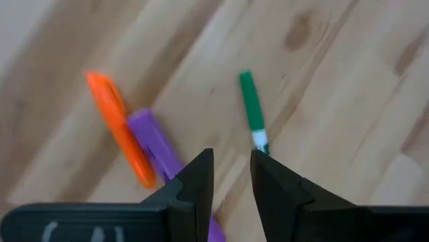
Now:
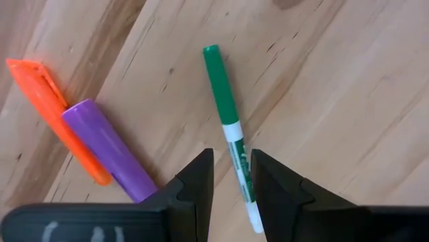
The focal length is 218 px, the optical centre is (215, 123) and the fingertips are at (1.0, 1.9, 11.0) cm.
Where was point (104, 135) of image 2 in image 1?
[159, 140]
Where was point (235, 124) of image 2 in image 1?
[263, 131]
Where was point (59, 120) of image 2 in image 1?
[120, 126]
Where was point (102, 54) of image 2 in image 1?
[160, 74]
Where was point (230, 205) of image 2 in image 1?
[252, 210]
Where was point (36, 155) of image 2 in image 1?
[87, 160]
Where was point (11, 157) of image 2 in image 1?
[61, 163]
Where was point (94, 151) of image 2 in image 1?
[147, 155]
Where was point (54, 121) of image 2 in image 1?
[116, 126]
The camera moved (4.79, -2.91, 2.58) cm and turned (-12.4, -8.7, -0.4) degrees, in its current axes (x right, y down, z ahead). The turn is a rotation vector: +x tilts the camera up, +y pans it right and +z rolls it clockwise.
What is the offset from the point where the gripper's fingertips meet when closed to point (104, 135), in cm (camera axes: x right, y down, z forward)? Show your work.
Same point in image 1: (159, 140)
Lens distortion: small
Without the rotation = (159, 140) rotated by (12.4, 8.7, 0.4) degrees = (193, 92)
Disparity in x = 193 - 104 = 89 px
Pixels from centre = 193 - 215 = -22 px
Depth = (focal length · move right - pixels from centre · move ahead) / disparity = (218 · 4.79 - (-22) · 2.58) / 89 = (1044.22 - (-56.76)) / 89 = 1100.98 / 89 = 12.4 cm
Right of the camera = (x - centre x) · depth / focal length = (104 - 215) · 12.4 / 218 = -6.3 cm
Down from the camera = (y - centre y) · depth / focal length = (135 - 123) · 12.4 / 218 = 0.7 cm
Offset = (right, down, depth) - fingertips = (-6.3, 0.7, 12.4) - (1.0, 1.9, 11.0) = (-7.3, -1.2, 1.4) cm
Between the fingers? no
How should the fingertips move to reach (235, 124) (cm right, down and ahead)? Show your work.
Same point in image 1: (263, 131)
Lens distortion: small
Without the rotation = (263, 131) rotated by (12.4, 8.7, 0.4) degrees = (301, 83)
Disparity in x = 301 - 235 = 66 px
Pixels from centre = 301 - 215 = 86 px
Depth = (focal length · move right - pixels from centre · move ahead) / disparity = (218 · 4.79 - 86 · 2.58) / 66 = (1044.22 - 221.88) / 66 = 822.34 / 66 = 12.5 cm
Right of the camera = (x - centre x) · depth / focal length = (235 - 215) · 12.5 / 218 = 1.1 cm
Down from the camera = (y - centre y) · depth / focal length = (124 - 123) · 12.5 / 218 = 0.1 cm
Offset = (right, down, depth) - fingertips = (1.1, 0.1, 12.5) - (1.0, 1.9, 11.0) = (0.1, -1.8, 1.5) cm
Between the fingers? no
